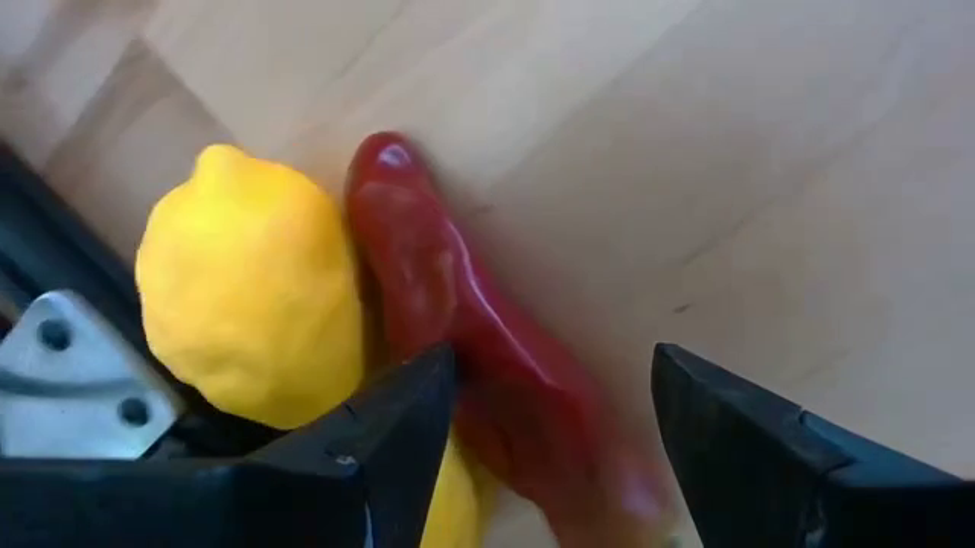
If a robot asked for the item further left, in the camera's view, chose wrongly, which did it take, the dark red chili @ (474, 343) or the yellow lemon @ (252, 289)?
the dark red chili
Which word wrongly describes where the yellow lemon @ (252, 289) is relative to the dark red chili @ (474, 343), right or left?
right
